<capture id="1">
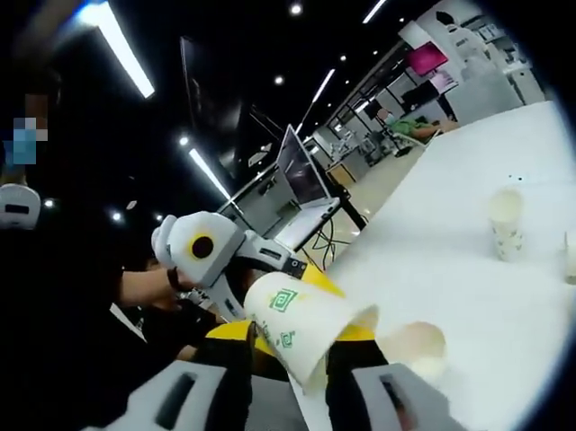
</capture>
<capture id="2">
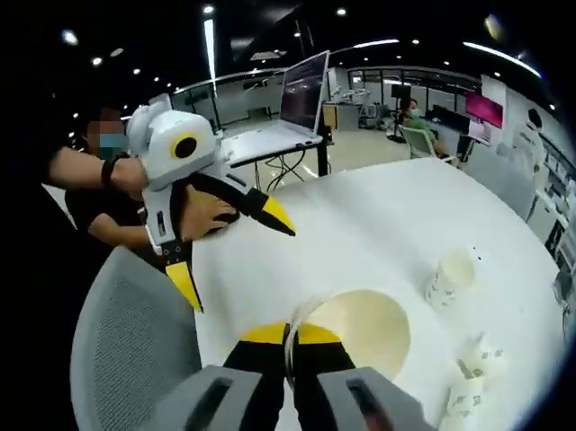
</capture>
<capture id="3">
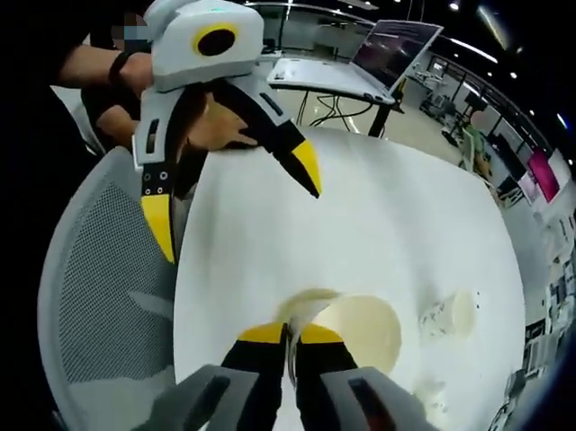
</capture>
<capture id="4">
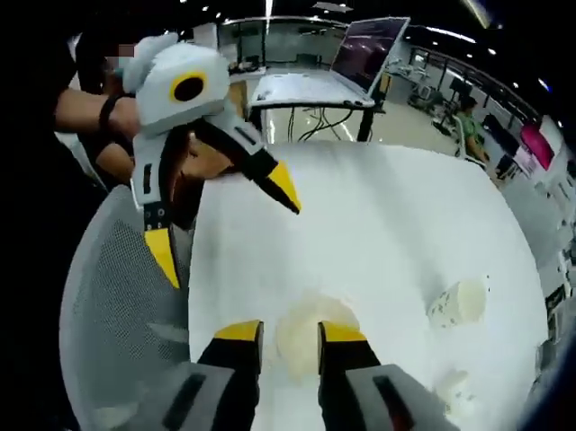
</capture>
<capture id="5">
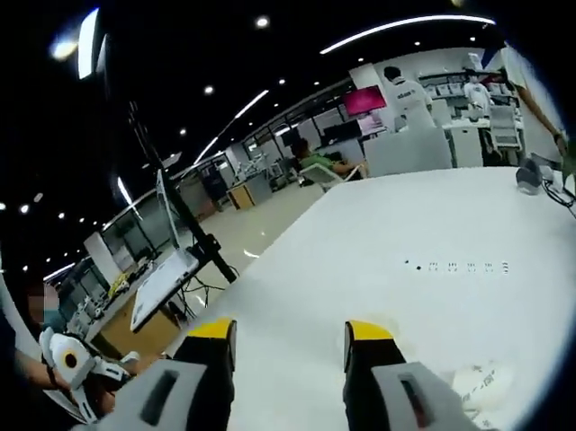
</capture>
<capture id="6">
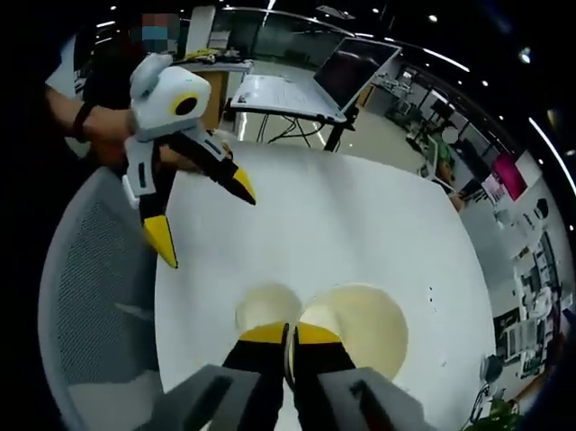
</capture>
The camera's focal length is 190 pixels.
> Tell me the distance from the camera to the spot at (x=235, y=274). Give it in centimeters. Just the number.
29.6
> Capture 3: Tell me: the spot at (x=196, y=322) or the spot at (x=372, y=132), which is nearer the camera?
spot at (x=196, y=322)
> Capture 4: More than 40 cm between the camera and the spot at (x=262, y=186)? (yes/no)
no
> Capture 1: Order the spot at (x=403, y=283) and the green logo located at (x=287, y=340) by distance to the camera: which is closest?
green logo located at (x=287, y=340)
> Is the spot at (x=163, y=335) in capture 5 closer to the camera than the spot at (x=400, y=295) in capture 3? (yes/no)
no
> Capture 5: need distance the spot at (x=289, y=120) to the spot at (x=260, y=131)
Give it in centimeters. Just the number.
94.2
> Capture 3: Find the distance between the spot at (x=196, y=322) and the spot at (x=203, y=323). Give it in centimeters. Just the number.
1.1
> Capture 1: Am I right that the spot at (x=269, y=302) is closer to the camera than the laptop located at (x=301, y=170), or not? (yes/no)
yes
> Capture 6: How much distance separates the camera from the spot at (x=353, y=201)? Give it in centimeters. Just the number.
46.8
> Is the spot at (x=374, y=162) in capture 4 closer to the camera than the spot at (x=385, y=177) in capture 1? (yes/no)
yes
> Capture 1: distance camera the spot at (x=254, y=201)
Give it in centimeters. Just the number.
496.2
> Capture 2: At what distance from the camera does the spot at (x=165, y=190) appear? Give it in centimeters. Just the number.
16.1
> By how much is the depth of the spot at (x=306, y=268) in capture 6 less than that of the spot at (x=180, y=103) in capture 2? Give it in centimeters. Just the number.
348.5
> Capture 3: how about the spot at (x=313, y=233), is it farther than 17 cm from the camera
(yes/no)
yes
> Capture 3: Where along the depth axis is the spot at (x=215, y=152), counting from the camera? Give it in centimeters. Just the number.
36.2
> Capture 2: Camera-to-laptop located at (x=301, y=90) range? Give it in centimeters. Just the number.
44.4
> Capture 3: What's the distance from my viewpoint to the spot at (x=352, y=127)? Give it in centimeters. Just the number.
180.9
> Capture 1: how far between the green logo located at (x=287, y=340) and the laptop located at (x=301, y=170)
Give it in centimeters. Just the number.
52.5
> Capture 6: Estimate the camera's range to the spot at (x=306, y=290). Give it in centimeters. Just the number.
31.3
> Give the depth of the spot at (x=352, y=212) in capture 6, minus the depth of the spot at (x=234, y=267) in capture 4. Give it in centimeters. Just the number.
16.4
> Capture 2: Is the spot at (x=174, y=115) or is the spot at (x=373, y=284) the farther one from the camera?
spot at (x=373, y=284)
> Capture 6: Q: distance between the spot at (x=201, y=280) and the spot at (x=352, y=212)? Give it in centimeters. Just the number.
36.5
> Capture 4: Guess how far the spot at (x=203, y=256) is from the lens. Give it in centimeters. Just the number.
29.1
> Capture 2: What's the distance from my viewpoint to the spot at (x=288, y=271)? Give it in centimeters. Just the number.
33.6
